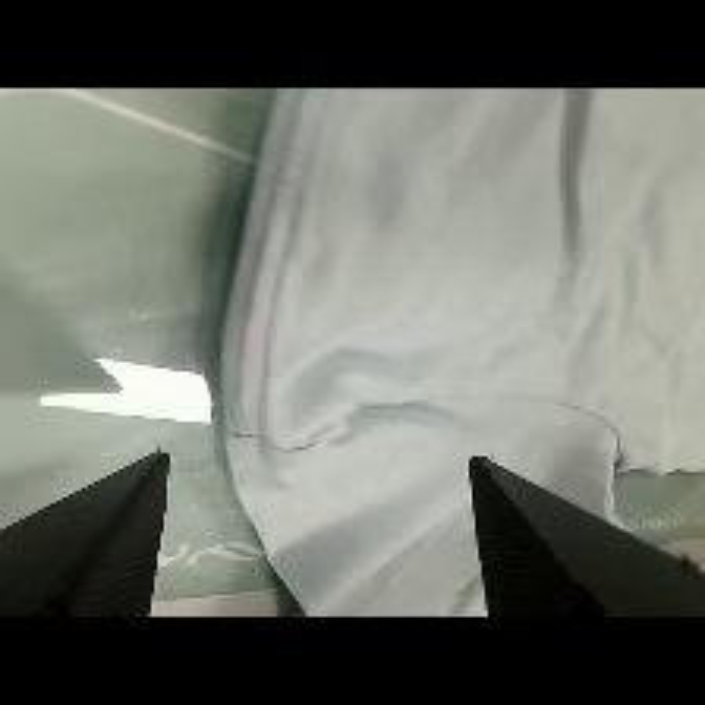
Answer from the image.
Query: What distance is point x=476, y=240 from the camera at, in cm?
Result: 22
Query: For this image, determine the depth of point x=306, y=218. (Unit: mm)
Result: 177
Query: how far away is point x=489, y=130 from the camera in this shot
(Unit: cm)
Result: 19
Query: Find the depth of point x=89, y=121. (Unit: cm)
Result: 14
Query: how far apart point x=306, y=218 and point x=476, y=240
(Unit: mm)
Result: 62
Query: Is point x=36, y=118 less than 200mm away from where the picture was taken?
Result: Yes.
